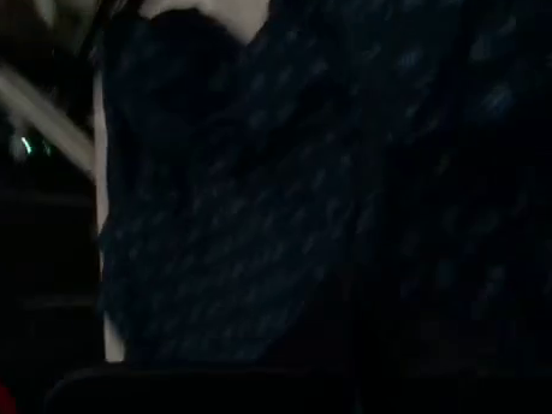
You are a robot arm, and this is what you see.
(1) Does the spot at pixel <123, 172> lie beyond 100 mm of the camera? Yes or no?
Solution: yes
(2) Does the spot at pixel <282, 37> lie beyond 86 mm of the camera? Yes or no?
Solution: yes
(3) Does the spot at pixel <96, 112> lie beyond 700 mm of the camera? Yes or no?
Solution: no
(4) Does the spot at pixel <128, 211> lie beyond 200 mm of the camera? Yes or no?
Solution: yes
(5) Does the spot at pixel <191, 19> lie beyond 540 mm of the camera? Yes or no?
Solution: no
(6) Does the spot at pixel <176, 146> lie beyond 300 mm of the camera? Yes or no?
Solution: no
